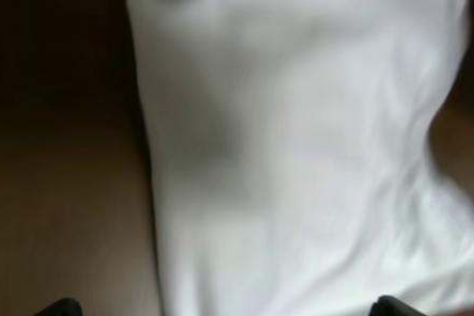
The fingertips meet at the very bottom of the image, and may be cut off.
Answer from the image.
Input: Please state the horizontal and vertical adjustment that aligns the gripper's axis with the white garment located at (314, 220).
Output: 5.8 cm right; 4.6 cm down
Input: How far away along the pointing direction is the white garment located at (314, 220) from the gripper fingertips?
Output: 12.8 cm
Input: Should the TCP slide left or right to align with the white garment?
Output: Right
